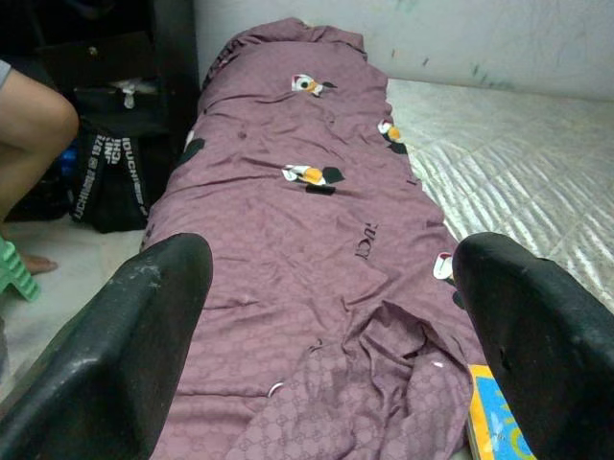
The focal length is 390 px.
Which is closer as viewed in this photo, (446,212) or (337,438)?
(337,438)

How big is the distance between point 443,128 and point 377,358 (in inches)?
32.05

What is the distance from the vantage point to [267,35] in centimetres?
120.7

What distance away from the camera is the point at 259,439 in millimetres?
341

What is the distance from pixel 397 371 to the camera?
417 mm

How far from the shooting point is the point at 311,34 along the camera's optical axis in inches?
48.52

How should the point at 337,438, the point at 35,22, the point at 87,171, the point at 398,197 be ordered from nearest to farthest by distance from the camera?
1. the point at 337,438
2. the point at 398,197
3. the point at 35,22
4. the point at 87,171

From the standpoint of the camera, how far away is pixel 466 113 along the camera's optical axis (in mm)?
1175

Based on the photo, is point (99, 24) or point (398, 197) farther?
point (99, 24)

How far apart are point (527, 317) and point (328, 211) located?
0.621 metres

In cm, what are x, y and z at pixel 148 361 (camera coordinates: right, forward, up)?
(-2.7, 6.6, -2.2)

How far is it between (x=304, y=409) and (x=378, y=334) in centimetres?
13.0

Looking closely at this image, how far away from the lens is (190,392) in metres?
0.398

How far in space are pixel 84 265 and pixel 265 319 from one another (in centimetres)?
78.5

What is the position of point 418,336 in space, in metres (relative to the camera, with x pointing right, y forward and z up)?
(0.125, 0.450, -0.122)

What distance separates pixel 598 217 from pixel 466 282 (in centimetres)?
89.2

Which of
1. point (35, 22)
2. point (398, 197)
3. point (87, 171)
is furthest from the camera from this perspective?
point (87, 171)

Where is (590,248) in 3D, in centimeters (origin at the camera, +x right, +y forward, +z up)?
(50.9, 70.7, -3.3)

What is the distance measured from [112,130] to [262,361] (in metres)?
0.851

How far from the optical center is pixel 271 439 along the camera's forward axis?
34.2 cm

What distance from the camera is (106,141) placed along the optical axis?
3.349ft

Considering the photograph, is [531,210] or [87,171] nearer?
[531,210]

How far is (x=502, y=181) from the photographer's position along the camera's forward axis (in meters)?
0.864
